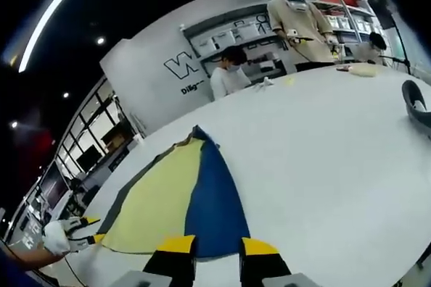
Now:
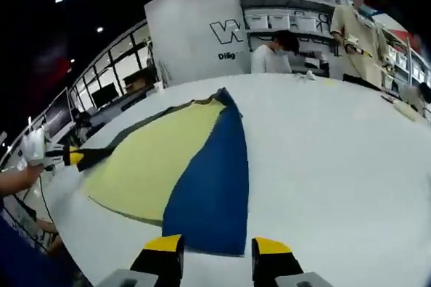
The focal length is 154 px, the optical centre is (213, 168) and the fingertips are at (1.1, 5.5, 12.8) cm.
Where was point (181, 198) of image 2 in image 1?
[193, 227]
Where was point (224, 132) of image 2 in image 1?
[209, 165]
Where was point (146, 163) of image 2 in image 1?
[154, 210]
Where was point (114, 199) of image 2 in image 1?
[134, 245]
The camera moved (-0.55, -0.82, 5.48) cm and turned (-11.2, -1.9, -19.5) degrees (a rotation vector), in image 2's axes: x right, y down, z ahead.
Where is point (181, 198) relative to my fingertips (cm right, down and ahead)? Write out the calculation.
Same point in image 1: (193, 227)
Lens distortion: too large to triangulate
Estimated depth ≈ 17.1 cm
Right of the camera = (x - centre x) × depth / focal length = (181 - 213) × 17.1 / 154 = -3.6 cm
Down from the camera = (y - centre y) × depth / focal length = (198 - 168) × 17.1 / 154 = 3.3 cm
From the fingertips = (right, down, depth) - fingertips = (-3.6, 3.3, 17.1) - (1.1, 5.5, 12.8) = (-4.7, -2.2, 4.3) cm
Between the fingers? no
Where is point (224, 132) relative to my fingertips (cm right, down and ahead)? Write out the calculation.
Same point in image 1: (209, 165)
Lens distortion: small
With the camera's turn undone = (209, 165) rotated by (11.2, 1.9, 19.5) degrees = (220, 135)
Parallax in x = 220 - 224 = -4 px, too small to triangulate
Estimated depth ≈ 24.8 cm
Right of the camera ≈ 1.8 cm
Down from the camera ≈ -6.0 cm
From the fingertips = (right, down, depth) - fingertips = (1.8, -6.0, 24.8) - (1.1, 5.5, 12.8) = (0.7, -11.5, 12.0) cm
Between the fingers? no
